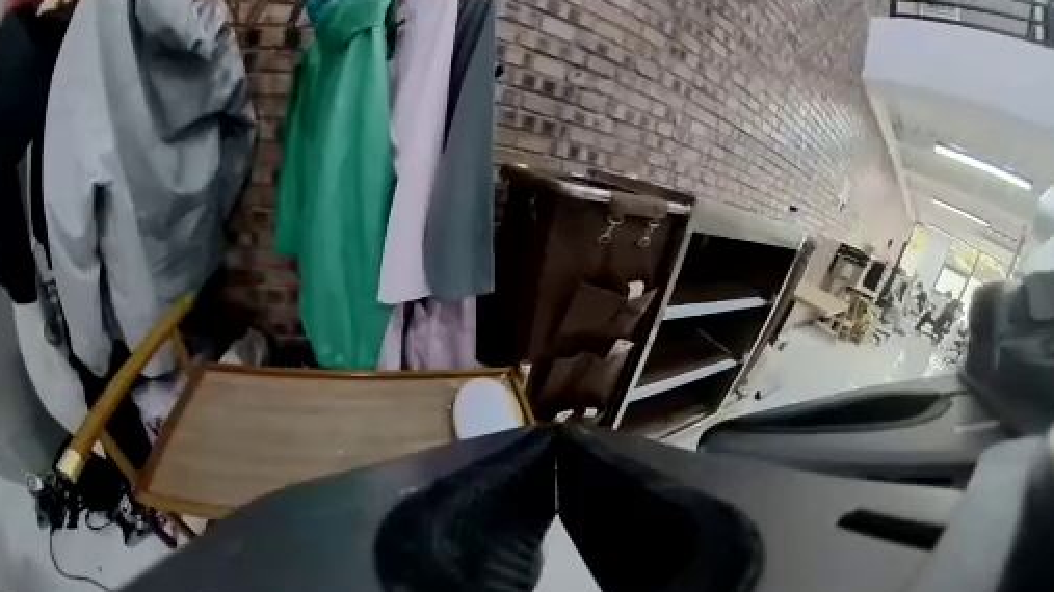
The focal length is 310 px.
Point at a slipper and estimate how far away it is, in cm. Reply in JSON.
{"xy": [489, 406], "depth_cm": 51.7}
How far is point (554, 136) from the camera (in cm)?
94.5
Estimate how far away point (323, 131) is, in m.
0.375
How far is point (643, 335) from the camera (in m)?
0.763
